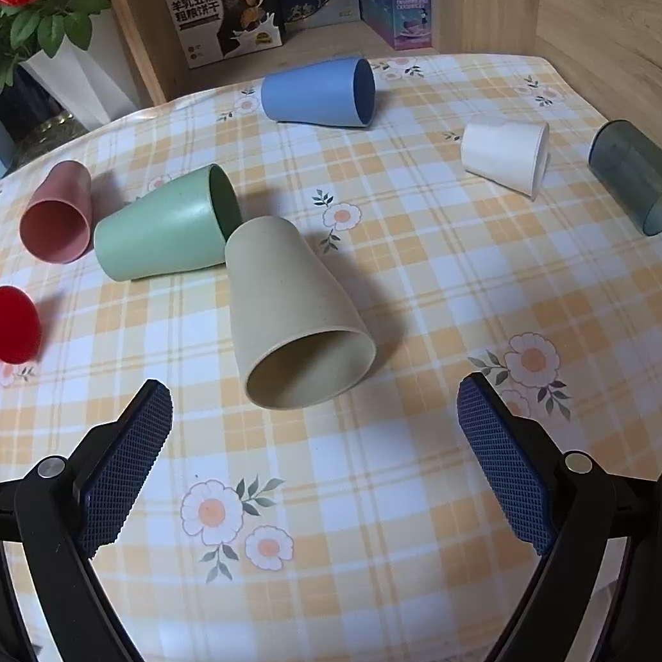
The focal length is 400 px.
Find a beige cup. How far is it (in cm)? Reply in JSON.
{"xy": [294, 321], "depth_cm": 18.2}
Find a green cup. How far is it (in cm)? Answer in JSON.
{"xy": [180, 226], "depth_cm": 25.3}
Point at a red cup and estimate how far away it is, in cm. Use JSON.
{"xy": [2, 328], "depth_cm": 25.3}
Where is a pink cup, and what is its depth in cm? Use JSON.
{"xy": [55, 229], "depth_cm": 34.0}
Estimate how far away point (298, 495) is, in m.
0.20
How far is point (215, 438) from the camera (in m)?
0.22
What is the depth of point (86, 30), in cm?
31.1
